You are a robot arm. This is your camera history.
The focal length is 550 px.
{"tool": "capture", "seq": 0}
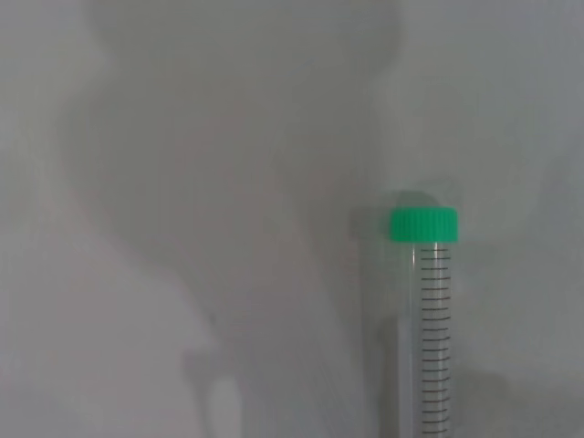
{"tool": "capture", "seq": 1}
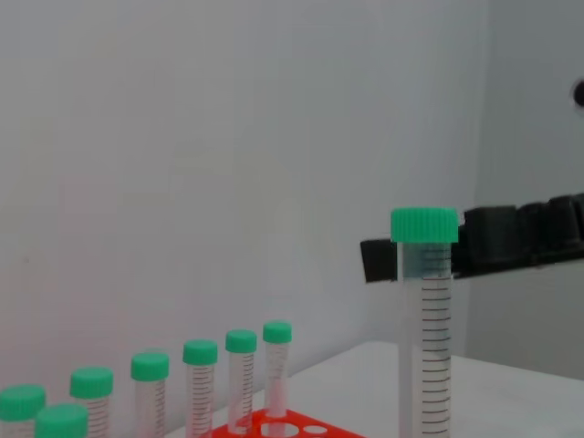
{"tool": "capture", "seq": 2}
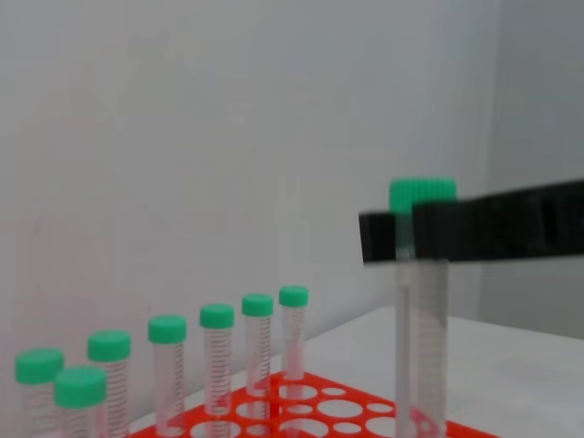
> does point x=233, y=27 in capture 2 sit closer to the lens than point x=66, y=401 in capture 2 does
no
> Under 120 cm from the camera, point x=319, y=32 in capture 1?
yes
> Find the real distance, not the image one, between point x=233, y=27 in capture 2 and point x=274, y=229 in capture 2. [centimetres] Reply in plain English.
About 19 cm apart.
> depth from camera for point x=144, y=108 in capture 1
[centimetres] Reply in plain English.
Maybe 43 cm.
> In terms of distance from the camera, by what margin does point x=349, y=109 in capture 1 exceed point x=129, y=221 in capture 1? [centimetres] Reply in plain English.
I'd say 25 cm.
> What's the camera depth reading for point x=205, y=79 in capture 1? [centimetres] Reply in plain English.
Around 48 cm.
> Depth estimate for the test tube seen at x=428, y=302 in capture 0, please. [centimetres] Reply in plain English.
Somewhere near 16 cm.
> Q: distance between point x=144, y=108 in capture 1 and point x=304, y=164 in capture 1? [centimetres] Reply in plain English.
Straight line: 22 cm.
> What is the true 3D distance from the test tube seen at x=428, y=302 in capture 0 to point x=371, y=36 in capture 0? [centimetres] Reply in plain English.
About 8 cm apart.
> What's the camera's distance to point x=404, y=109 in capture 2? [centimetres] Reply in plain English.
The depth is 75 cm.
